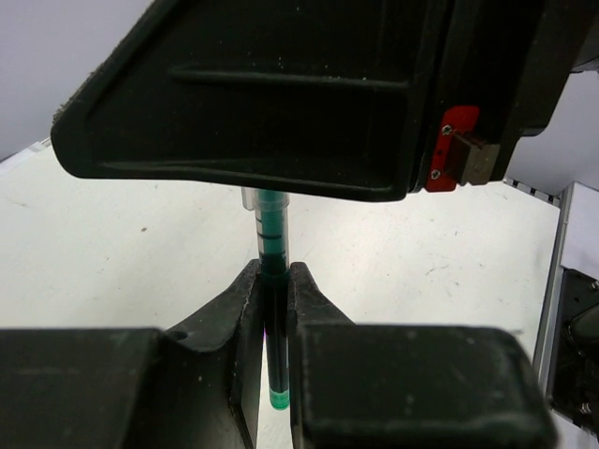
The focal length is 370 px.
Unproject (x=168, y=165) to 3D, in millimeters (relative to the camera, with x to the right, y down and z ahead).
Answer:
(-30, -15, 89)

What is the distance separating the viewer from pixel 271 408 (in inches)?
14.23

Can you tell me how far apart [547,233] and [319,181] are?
1.919ft

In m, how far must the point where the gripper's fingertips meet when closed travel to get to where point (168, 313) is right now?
0.30

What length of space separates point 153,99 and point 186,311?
0.36m

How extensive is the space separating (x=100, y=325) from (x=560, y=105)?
0.68 meters

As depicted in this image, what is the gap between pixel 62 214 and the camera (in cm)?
46.8

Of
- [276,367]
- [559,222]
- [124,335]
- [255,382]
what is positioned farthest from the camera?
[559,222]

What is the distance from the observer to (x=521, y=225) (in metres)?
0.54

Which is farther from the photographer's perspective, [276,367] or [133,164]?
[276,367]

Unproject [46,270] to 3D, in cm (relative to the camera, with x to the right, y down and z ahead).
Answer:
(-28.4, 5.0, 42.0)

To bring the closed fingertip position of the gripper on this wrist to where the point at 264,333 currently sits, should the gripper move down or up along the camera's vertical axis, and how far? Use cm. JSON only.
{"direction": "down", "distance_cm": 2.2}

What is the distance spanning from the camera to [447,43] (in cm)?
6.6

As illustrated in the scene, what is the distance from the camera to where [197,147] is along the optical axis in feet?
0.28

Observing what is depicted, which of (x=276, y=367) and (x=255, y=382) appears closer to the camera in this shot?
(x=255, y=382)

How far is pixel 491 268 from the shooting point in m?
0.49

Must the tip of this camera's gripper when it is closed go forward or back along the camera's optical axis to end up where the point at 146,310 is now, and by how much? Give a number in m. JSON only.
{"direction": "forward", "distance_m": 0.257}

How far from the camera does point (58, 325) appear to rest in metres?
0.39

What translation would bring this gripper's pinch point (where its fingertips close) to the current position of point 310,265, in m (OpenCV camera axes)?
(0.028, 0.030, 0.313)

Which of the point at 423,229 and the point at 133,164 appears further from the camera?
the point at 423,229

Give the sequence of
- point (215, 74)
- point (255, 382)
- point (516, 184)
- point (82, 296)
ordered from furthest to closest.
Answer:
point (516, 184)
point (82, 296)
point (255, 382)
point (215, 74)

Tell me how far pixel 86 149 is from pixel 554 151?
686 mm

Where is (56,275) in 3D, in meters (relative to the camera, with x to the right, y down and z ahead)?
(-0.271, 0.055, 0.419)

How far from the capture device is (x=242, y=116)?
8.1cm

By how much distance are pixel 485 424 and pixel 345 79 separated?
65 mm

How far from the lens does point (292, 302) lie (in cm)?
9.9

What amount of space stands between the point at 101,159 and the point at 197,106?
2.8 centimetres
